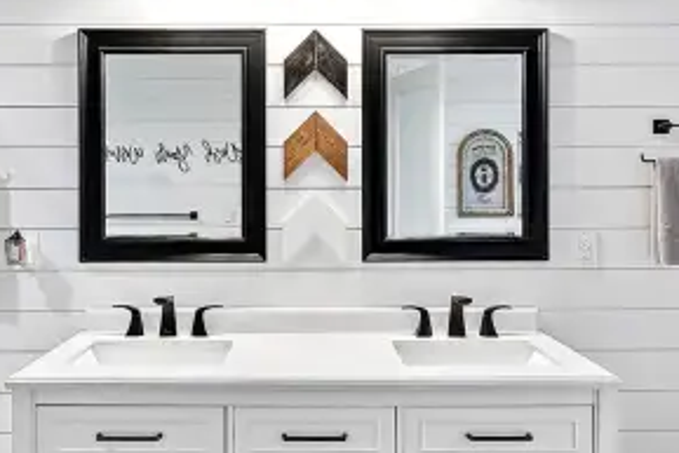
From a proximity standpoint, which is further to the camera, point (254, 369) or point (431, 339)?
point (431, 339)

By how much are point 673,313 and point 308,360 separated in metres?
1.38

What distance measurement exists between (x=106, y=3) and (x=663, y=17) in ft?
6.39

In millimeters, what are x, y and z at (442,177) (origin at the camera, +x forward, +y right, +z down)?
(3130, 361, -174)

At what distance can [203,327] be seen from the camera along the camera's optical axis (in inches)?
119

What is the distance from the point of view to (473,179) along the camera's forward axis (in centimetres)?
313

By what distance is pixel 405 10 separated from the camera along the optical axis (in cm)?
311

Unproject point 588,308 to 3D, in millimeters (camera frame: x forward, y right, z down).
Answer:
(3169, 877, 289)

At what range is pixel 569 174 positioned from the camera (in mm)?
3155

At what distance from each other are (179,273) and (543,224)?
1.29 metres

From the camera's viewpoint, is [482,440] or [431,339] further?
[431,339]

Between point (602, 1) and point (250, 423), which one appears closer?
point (250, 423)

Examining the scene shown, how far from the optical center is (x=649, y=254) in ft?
10.4

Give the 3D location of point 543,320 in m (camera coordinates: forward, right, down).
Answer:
(3.16, 0.72, 0.33)

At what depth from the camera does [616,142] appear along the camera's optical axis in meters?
3.15

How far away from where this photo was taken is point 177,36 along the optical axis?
3062 millimetres

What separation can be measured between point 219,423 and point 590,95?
1.73m

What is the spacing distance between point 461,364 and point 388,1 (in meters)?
1.28

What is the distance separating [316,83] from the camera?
10.2ft

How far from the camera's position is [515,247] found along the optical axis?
314 centimetres

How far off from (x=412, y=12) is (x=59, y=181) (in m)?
1.36
